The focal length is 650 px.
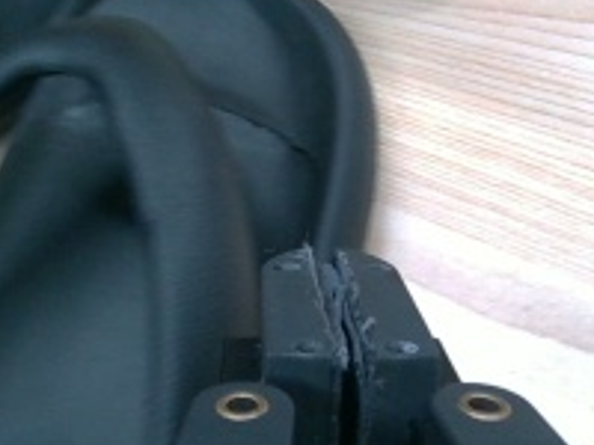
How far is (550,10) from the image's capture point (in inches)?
8.39

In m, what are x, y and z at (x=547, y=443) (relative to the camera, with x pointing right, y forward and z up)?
(0.025, 0.064, -0.022)

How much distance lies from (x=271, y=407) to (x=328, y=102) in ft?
0.428

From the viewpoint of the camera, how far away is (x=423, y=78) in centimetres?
20.8

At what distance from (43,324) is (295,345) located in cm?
11.2

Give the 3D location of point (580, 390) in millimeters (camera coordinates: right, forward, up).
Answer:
(65, 147, -39)

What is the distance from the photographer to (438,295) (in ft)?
0.546

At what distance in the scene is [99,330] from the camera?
0.162 m

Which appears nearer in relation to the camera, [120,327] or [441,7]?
[120,327]

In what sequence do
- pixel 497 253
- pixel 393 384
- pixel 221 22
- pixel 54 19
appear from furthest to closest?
pixel 54 19
pixel 221 22
pixel 497 253
pixel 393 384

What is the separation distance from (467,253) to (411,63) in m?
0.072

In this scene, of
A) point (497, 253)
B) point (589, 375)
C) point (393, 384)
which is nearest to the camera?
point (393, 384)

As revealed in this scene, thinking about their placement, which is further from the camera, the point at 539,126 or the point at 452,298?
the point at 539,126

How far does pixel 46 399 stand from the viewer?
156mm

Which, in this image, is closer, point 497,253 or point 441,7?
point 497,253

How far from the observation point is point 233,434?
0.065 metres

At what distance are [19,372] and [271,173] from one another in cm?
8.6

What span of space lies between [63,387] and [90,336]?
0.014m

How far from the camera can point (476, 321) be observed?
0.161m

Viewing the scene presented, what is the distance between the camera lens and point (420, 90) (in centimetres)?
20.5

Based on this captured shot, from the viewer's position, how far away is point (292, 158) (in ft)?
0.611

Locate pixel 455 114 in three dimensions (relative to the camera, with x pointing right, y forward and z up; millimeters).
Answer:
(47, 197, 32)

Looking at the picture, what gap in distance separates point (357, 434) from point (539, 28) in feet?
0.564
